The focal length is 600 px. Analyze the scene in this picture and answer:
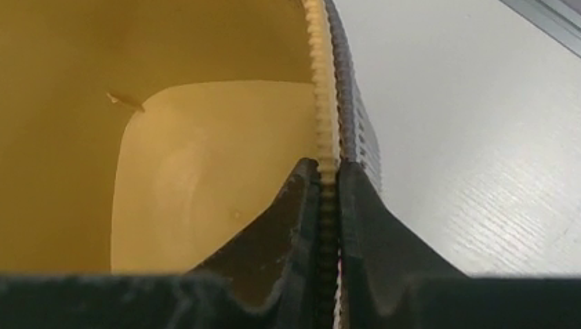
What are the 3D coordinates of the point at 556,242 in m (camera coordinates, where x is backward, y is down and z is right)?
(-0.451, 0.061, 0.204)

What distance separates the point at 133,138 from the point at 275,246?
0.269 m

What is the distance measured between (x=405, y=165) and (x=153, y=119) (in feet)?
0.728

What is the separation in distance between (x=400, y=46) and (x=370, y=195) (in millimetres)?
405

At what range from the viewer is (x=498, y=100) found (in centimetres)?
47.4

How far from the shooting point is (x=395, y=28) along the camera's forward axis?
503 mm

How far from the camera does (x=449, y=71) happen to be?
1.596 feet

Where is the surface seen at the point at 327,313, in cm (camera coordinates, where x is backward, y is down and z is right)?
(-11.9, 2.9, 0.7)

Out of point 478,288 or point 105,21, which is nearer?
point 478,288

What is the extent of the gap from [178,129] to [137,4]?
86mm

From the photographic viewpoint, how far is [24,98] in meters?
0.298

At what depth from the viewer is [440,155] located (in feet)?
1.567

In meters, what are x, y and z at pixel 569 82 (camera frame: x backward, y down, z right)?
(-0.464, -0.066, 0.226)

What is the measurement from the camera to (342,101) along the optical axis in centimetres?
14.8

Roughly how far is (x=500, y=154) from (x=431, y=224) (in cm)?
7.9

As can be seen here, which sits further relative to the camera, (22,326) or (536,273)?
(536,273)

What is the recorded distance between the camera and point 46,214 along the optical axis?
321 mm

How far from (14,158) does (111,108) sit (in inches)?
2.14

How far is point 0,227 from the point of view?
0.306m

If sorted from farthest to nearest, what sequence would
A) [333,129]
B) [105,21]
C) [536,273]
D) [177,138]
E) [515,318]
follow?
[536,273] > [177,138] > [105,21] > [333,129] > [515,318]

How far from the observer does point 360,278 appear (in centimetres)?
7.9

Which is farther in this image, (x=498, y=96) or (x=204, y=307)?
(x=498, y=96)

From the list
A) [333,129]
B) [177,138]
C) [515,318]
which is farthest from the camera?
[177,138]
